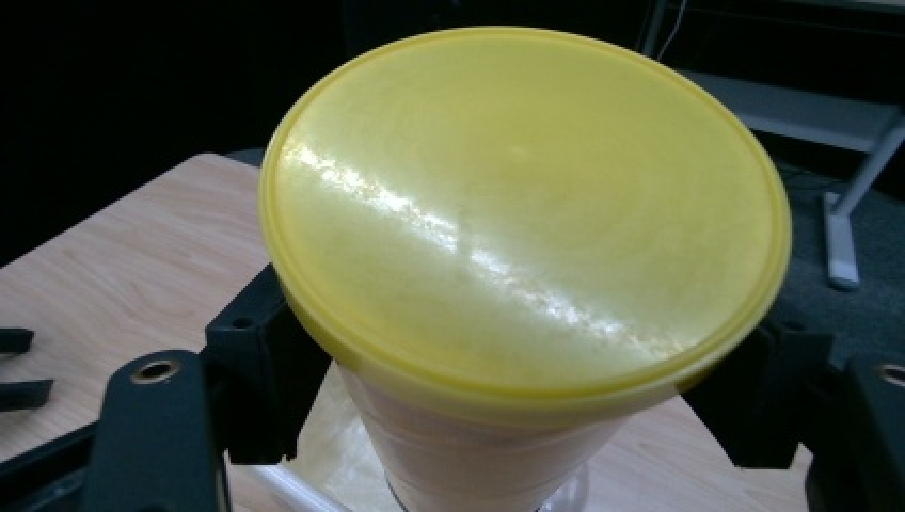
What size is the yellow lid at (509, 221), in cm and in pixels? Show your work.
Actual span ≈ 7.9 cm
Endpoints: (263, 221), (788, 221)
Span in pixels = 788 - 263 = 525 px
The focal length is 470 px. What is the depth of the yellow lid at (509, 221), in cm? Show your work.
Depth = focal length × actual span / span in pixels = 470 × 7.9 / 525 = 7.1 cm
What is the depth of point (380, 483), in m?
0.340
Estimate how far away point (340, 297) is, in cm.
6.1
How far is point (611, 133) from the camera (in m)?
0.080
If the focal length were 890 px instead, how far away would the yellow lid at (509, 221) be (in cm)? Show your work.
Depth = focal length × actual span / span in pixels = 890 × 7.9 / 525 = 13.4 cm
